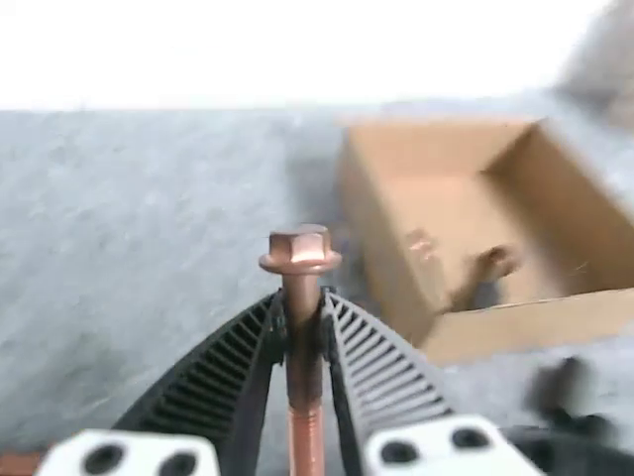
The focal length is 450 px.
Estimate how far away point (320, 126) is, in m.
0.387
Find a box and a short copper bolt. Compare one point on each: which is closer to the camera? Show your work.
Box: at (478, 183), depth ≈ 36.0 cm
Short copper bolt: at (300, 255), depth ≈ 10.6 cm
Comparison: 10.6 < 36.0
Closer to the camera: short copper bolt
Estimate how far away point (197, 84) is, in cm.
37.5
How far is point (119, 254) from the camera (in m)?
0.255
